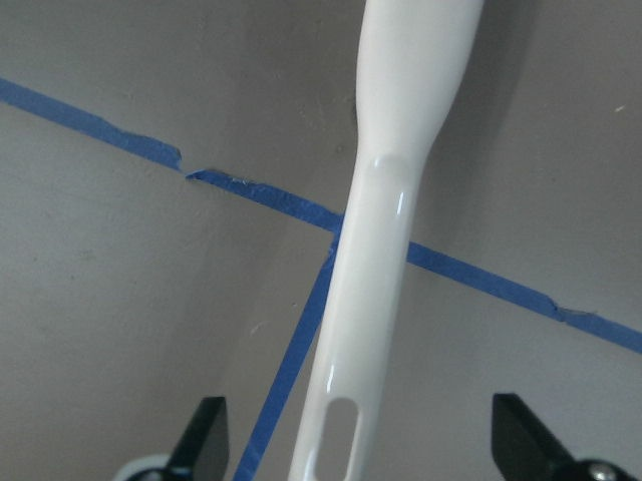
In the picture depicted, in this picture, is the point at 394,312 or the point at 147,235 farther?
the point at 147,235

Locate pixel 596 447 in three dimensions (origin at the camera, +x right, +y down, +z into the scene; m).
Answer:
(0.141, 0.106, 0.238)

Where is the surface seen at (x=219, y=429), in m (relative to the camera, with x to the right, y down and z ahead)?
(-0.030, 0.055, 0.135)

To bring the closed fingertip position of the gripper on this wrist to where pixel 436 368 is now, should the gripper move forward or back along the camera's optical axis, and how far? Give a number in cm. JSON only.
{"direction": "forward", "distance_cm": 7.0}

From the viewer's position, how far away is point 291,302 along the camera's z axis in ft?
0.738

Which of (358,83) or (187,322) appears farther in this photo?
(187,322)

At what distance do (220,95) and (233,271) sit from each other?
3.17 inches

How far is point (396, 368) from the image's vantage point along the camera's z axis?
231 mm

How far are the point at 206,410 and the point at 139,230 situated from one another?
0.371ft

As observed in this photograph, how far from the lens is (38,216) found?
21.8 cm

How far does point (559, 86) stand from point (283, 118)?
12.2cm

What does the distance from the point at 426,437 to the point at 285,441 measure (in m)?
0.072

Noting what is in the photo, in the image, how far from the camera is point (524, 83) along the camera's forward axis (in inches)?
8.05

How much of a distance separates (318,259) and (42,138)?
13.7 centimetres

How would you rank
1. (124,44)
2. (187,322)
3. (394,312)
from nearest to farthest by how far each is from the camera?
(394,312) < (124,44) < (187,322)

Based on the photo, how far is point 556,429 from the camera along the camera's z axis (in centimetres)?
23.6

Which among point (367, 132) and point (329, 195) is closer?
point (367, 132)

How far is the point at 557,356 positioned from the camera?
22.9cm

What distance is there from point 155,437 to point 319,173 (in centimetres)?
15.9

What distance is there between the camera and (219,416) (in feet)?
0.442

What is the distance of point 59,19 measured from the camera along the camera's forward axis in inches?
7.94

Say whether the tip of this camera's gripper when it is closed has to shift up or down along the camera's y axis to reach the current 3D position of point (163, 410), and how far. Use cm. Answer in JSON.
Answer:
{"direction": "down", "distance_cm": 2.8}

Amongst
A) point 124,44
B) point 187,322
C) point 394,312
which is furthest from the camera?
point 187,322

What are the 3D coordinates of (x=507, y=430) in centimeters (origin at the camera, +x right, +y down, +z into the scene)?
(5.4, 5.5, 13.5)

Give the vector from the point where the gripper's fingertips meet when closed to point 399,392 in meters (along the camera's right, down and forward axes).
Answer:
(0.027, 0.018, 0.073)

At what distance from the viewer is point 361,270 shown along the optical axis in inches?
6.00

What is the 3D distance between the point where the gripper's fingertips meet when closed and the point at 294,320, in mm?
74
